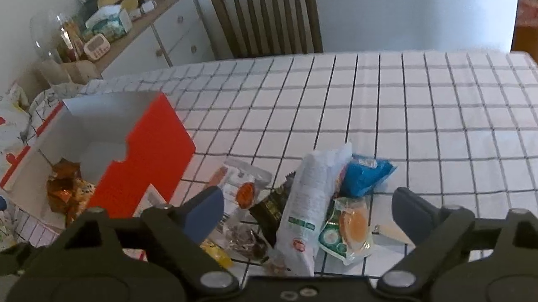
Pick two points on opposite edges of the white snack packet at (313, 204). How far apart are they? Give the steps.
True size: about 3.6 cm
Edge pixels: (288, 197), (327, 209)
Size in the image = sqrt((327 - 288)^2 + (209 - 197)^2) = 41 px
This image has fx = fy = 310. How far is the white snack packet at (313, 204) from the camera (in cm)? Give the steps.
Depth = focal length * true size / size in the image = 310 * 3.6 / 41 = 27.2 cm
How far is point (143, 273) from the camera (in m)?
0.054
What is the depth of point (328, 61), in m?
0.517
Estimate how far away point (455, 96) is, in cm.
39.8
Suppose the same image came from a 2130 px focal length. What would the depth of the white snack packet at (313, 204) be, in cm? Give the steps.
Depth = focal length * true size / size in the image = 2130 * 3.6 / 41 = 187.0 cm
